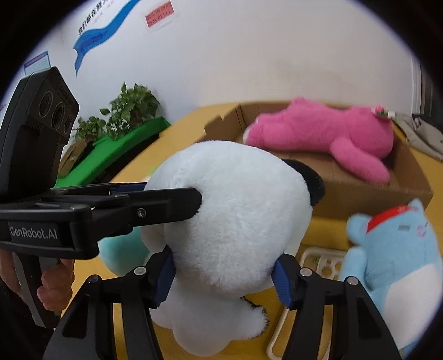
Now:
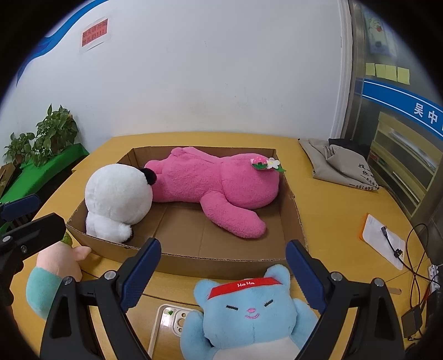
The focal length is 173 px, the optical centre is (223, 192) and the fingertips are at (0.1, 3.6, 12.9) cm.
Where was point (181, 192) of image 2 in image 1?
[311, 136]
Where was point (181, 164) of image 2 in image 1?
[308, 109]
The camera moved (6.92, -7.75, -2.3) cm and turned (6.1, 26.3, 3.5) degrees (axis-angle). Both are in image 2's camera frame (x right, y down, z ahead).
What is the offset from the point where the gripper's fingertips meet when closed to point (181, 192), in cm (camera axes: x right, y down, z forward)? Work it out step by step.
In image 1: (311, 136)
Lens distortion: too large to triangulate
Depth by eye ≈ 35.7 cm
Right of the camera ≈ -8.8 cm
Down from the camera ≈ 0.2 cm
Offset = (right, down, depth) - fingertips = (-8.8, 0.2, 35.7) - (0.1, 3.6, 12.9) = (-8.9, -3.4, 22.8) cm
If I closed now, would that point be between the fingertips? no
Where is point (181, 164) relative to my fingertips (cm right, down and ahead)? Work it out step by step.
In image 1: (308, 109)
Lens distortion: too large to triangulate
Depth by eye ≈ 35.4 cm
Right of the camera ≈ -8.7 cm
Down from the camera ≈ -5.9 cm
Offset = (right, down, depth) - fingertips = (-8.7, -5.9, 35.4) - (0.1, 3.6, 12.9) = (-8.8, -9.5, 22.5) cm
If I closed now, would that point be between the fingertips? no
